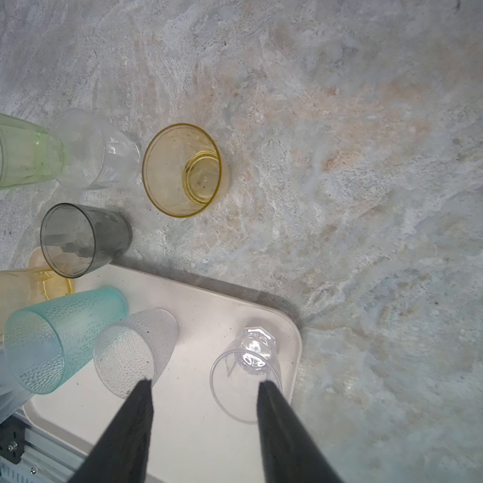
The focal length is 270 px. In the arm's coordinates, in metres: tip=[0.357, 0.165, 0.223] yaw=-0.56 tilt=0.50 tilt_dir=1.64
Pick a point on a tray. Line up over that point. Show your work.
Tray: at (205, 446)
Going straight down, the gripper lands at: (270, 277)
Error right in the picture ~ -0.076 m
Error up in the picture ~ -0.210 m
Picture right, in the arm's axes = (cos(yaw), sin(yaw)) = (cos(-0.56), sin(-0.56)) = (0.847, -0.531)
Picture up, in the arm's axes = (-sin(yaw), cos(yaw)) = (0.531, 0.847)
Move = error right * picture right + error up * picture up = -0.076 * (0.847, -0.531) + (-0.210) * (0.531, 0.847) = (-0.176, -0.138) m
Goal = tip + move = (0.357, 0.165) + (-0.176, -0.138) = (0.181, 0.027) m
Distance to move = sqrt((-0.176)**2 + (-0.138)**2) = 0.224 m
Lined up before the move (within 0.02 m)? 0.224 >= 0.02, so no
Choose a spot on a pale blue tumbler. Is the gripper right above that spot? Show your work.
Pale blue tumbler: at (52, 331)
Going straight down, the gripper lands at: (270, 277)
Error right in the picture ~ -0.185 m
Error up in the picture ~ -0.038 m
Picture right, in the arm's axes = (cos(yaw), sin(yaw)) = (cos(-0.56), sin(-0.56)) = (0.847, -0.531)
Picture up, in the arm's axes = (-sin(yaw), cos(yaw)) = (0.531, 0.847)
Move = error right * picture right + error up * picture up = -0.185 * (0.847, -0.531) + (-0.038) * (0.531, 0.847) = (-0.177, 0.066) m
Goal = tip + move = (0.357, 0.165) + (-0.177, 0.066) = (0.180, 0.231) m
Distance to move = sqrt((-0.177)**2 + 0.066**2) = 0.189 m
Lined up (within 0.02 m)? 0.189 >= 0.02, so no
